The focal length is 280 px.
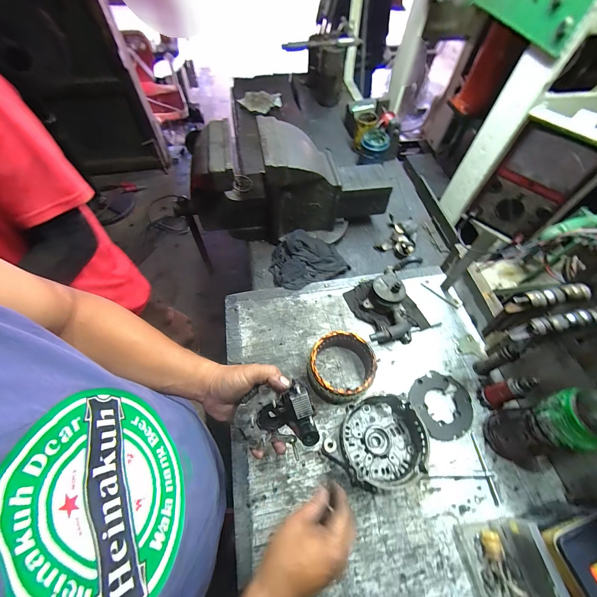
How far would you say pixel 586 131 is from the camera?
1.189 feet

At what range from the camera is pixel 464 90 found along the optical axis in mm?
1091

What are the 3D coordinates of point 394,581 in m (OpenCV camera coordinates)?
(0.150, 0.440, 0.436)

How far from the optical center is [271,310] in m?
0.682

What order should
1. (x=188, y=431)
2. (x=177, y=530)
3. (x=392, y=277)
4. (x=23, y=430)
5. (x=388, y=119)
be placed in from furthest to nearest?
(x=388, y=119) > (x=392, y=277) > (x=188, y=431) > (x=177, y=530) > (x=23, y=430)

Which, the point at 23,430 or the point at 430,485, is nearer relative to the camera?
the point at 23,430

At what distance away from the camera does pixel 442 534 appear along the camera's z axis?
1.524 ft

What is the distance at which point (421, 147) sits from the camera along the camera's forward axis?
5.283 feet

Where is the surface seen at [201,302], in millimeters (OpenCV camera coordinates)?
(-612, 22, 1769)

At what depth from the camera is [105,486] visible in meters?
0.239

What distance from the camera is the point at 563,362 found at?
46.4 centimetres

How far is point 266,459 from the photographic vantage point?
51.8 cm

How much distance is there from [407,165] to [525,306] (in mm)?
1219

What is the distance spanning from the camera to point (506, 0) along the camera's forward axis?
77.8cm

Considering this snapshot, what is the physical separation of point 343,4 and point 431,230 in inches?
50.74

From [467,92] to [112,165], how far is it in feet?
6.530

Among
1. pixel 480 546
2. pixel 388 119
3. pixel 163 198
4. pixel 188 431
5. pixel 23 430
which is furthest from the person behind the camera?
pixel 163 198

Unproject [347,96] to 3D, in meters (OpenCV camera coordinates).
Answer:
(0.242, -0.994, 1.379)

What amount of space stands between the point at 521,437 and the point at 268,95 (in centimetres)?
145.7

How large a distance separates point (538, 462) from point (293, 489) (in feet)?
1.510

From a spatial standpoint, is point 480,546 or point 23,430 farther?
point 480,546

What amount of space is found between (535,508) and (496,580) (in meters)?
0.138

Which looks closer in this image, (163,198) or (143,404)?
(143,404)
